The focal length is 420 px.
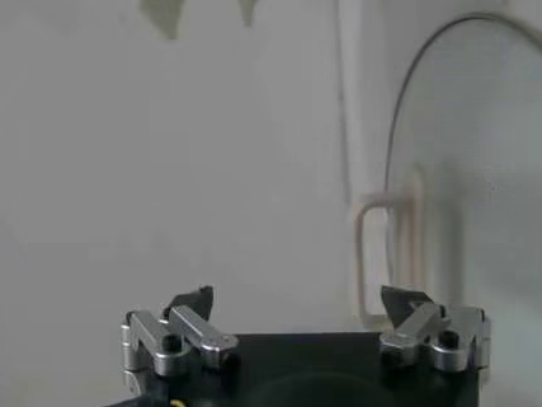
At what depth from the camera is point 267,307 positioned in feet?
2.07

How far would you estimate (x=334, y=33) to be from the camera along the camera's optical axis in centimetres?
61.1

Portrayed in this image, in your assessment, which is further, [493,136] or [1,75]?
[1,75]

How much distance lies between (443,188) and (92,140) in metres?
0.51

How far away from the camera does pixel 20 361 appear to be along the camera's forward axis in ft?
2.07

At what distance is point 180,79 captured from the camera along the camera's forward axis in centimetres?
61.1

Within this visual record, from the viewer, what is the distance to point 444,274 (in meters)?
0.30

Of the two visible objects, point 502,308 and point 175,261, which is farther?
point 175,261

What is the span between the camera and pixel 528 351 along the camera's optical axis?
209 millimetres

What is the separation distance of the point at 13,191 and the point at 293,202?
0.42m

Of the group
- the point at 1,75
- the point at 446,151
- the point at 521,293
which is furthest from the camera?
the point at 1,75

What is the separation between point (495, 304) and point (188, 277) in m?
0.47

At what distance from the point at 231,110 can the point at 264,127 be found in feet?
0.18

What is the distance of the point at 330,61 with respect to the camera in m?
0.61

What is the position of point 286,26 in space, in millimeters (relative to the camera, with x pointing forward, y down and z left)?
(610, -262, -23)

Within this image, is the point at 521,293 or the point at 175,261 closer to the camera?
the point at 521,293

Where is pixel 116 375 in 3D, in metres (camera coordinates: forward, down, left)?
(0.632, 0.259, 0.233)

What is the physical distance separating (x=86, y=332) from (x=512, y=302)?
23.29 inches

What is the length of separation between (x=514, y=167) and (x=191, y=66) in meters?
0.50

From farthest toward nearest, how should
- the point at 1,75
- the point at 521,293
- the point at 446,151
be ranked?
the point at 1,75, the point at 446,151, the point at 521,293

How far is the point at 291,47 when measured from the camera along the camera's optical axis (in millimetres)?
612

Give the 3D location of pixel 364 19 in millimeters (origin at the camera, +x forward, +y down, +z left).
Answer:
(461, -206, -105)

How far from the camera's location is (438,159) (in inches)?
11.71
